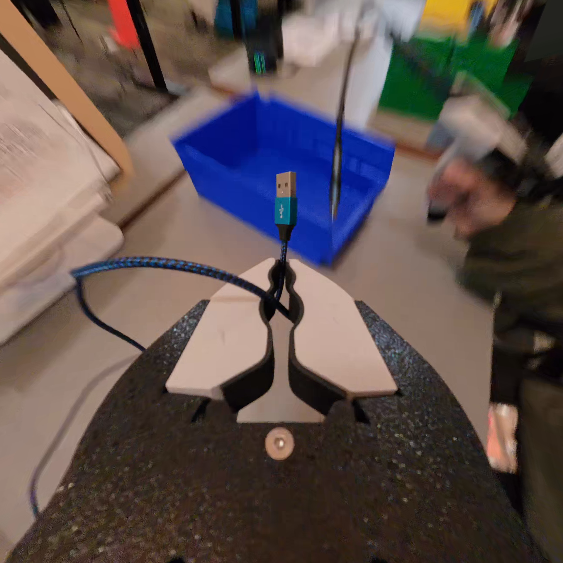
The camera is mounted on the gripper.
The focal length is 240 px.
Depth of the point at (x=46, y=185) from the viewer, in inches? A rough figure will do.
Depth: 10 inches.
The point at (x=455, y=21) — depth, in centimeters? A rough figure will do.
Roughly 97 centimeters from the viewpoint.
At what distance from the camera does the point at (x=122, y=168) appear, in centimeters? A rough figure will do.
Estimated at 32 centimeters.
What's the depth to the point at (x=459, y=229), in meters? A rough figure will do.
Roughly 0.31 meters from the viewpoint.
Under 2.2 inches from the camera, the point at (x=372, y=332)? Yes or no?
No
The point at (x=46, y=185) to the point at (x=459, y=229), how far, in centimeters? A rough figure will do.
Estimated: 50 centimeters.
